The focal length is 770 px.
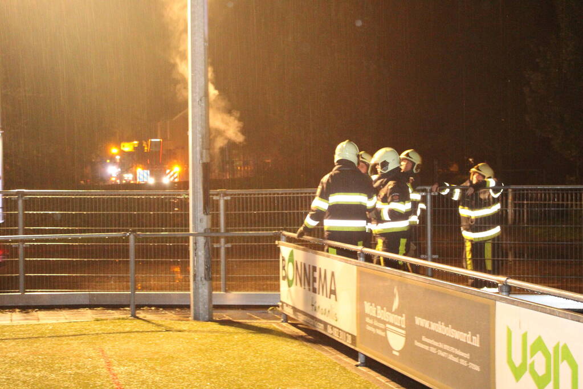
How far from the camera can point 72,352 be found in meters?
7.72

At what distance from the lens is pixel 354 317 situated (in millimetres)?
7145

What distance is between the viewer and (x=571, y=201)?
1038 cm

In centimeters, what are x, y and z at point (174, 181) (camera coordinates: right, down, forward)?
(-495, -56, 3275)

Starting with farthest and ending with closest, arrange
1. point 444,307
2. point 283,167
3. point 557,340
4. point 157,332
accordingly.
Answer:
point 283,167
point 157,332
point 444,307
point 557,340

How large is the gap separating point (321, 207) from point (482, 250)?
2.90 metres

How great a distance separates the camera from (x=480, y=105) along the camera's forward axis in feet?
109

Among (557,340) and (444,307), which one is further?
(444,307)

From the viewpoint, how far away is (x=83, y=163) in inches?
1885

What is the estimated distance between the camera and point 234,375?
22.4 feet

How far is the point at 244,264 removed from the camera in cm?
1123

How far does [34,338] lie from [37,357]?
0.99 meters

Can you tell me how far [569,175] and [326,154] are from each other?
10750 mm

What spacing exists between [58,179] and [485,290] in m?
36.0

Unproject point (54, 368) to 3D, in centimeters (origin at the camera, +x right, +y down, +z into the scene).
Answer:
(-216, 159, 705)

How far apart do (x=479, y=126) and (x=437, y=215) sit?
23.6m

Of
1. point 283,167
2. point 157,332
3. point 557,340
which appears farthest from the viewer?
point 283,167

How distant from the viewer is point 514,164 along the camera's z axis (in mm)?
38250

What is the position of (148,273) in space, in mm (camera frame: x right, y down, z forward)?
(-2136, 1174, 11539)

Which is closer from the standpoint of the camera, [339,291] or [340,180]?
[339,291]

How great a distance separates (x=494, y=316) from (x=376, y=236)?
467 centimetres

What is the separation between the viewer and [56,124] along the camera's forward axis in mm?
34781

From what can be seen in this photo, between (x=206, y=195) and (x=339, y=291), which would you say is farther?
(x=206, y=195)
